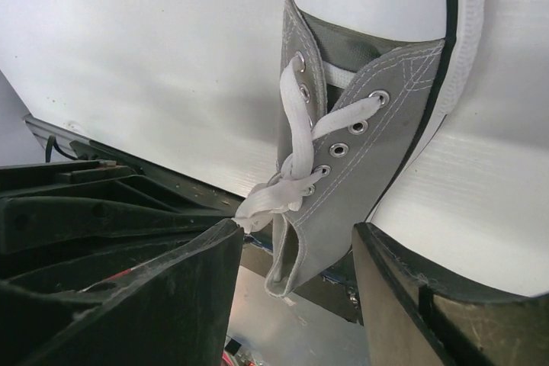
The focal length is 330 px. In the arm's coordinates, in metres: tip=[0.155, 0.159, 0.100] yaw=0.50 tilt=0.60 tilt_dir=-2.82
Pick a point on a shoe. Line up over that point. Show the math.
Shoe: at (370, 88)
Going straight down, the gripper lands at: (338, 173)
Error right in the picture ≈ 0.008 m
Error up in the picture ≈ 0.049 m
Picture right, in the arm's axes = (cos(yaw), sin(yaw)) = (cos(0.50), sin(0.50)) = (0.878, 0.479)
Picture up, in the arm's axes = (-sin(yaw), cos(yaw)) = (-0.479, 0.878)
Move = error right * picture right + error up * picture up = 0.008 * (0.878, 0.479) + 0.049 * (-0.479, 0.878) = (-0.016, 0.047) m
Target = tip + move = (0.155, 0.159) + (-0.016, 0.047) = (0.139, 0.206) m
Distance to move = sqrt((-0.016)^2 + 0.047^2) = 0.050 m
Lined up already (within 0.02 m)? 0.050 >= 0.02, so no
